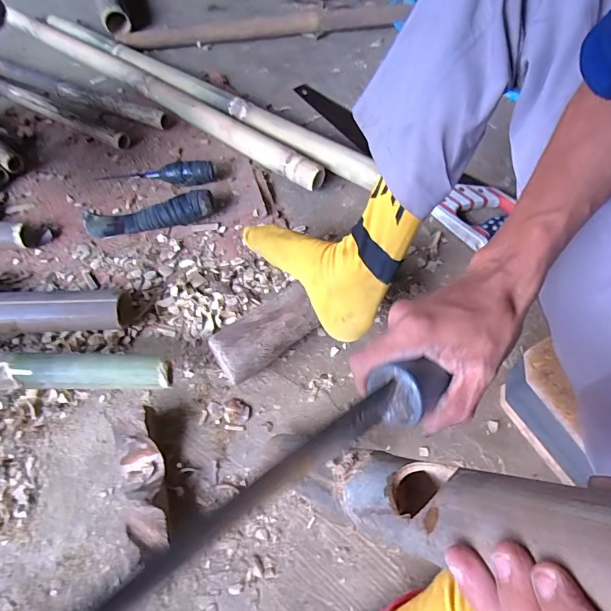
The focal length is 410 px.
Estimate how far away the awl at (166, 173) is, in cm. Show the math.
Edges: (97, 179), (216, 179)
Real span ≈ 19.7 cm
Span in pixels = 216 − 97 = 119 px
Distance from the camera = focal length × real span / span in pixels = 410 × 19.7 / 119 = 67.9 cm
